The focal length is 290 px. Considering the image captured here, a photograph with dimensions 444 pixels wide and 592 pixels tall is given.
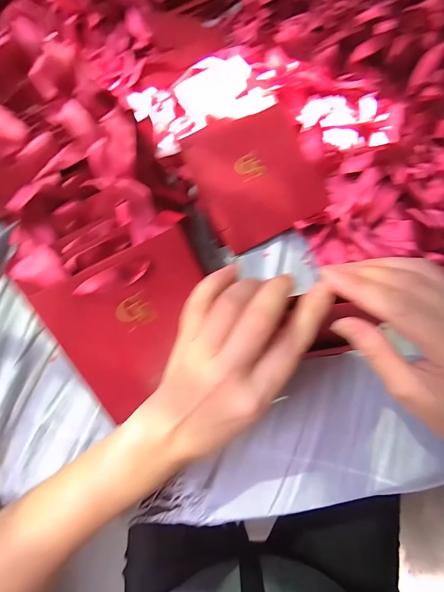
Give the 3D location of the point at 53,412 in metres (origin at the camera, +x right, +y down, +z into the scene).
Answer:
(-0.163, 0.113, 0.279)

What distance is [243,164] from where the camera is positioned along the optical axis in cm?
36.1

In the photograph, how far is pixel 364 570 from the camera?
0.364 m

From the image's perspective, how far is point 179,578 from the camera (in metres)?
0.339

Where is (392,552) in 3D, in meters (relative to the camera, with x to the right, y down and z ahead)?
(0.223, 0.335, 0.379)

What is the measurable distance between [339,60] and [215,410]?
1.779 feet

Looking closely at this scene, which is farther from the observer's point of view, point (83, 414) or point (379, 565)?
point (379, 565)

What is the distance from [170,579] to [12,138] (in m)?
0.501

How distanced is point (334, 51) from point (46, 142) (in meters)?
0.442

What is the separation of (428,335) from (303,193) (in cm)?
25.8

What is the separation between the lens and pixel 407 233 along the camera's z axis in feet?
1.067

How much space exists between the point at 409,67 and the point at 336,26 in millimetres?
135

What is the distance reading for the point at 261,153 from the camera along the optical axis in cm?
36.6

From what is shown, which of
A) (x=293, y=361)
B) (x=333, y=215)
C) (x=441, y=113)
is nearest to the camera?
(x=293, y=361)

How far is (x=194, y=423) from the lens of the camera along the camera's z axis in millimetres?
173

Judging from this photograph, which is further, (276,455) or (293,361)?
(276,455)

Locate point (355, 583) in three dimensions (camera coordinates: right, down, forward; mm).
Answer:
(165, 357, 359)

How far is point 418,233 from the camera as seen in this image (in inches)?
12.75

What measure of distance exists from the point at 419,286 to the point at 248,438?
0.649ft

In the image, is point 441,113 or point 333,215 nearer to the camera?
point 333,215

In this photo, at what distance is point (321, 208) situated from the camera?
1.196 feet

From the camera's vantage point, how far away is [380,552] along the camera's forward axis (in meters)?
0.375

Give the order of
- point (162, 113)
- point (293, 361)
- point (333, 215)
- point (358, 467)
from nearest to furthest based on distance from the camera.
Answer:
1. point (293, 361)
2. point (358, 467)
3. point (333, 215)
4. point (162, 113)
